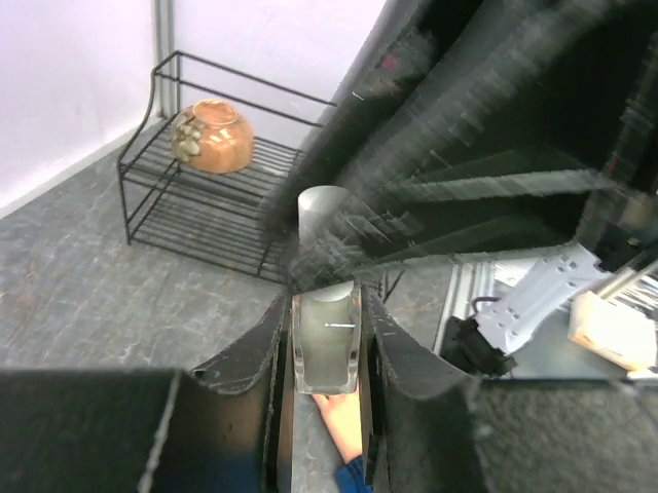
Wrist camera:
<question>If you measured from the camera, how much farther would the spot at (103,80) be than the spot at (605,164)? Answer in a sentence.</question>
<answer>That's about 634 mm.</answer>
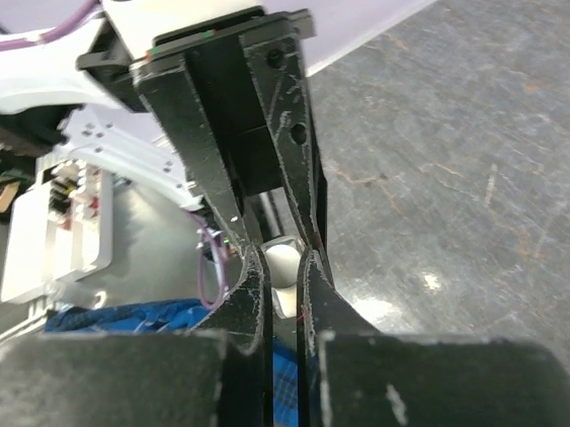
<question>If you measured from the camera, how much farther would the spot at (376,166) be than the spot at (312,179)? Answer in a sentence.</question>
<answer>That's about 464 mm.</answer>
